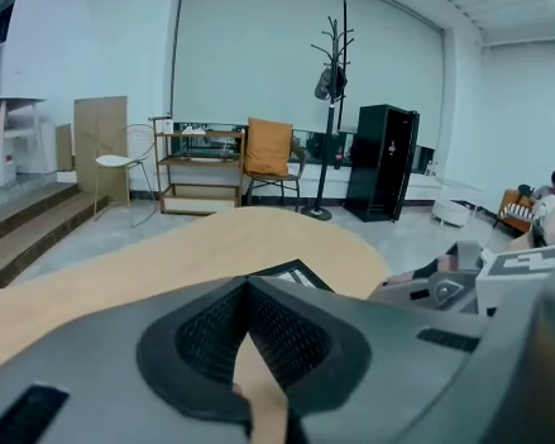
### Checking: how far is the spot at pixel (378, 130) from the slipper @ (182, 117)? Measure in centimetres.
Not found.

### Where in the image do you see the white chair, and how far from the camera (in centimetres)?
(119, 162), 106 cm

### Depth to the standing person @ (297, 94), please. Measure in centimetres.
Not in view.

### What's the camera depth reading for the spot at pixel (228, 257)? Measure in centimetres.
40 cm.

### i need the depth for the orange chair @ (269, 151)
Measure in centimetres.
149 cm.

